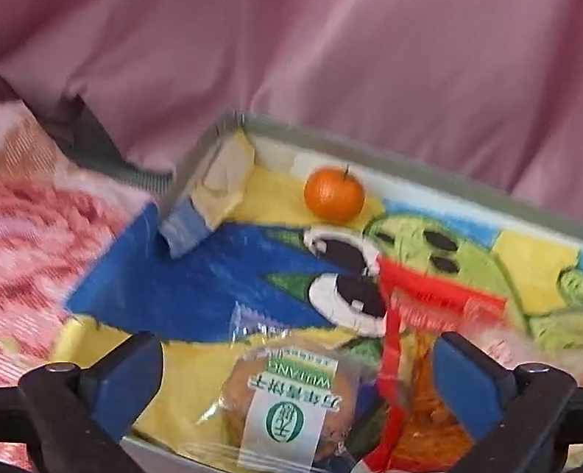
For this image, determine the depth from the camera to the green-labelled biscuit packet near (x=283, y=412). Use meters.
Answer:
~0.186 m.
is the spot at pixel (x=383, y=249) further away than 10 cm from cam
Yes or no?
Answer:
Yes.
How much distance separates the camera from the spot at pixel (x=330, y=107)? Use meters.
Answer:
~0.410 m.
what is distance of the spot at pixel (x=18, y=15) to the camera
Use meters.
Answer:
~0.310 m.
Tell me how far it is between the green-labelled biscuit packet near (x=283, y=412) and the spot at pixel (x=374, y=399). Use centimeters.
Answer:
~4.3 cm.
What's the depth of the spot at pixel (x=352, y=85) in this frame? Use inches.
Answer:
~15.6 in.
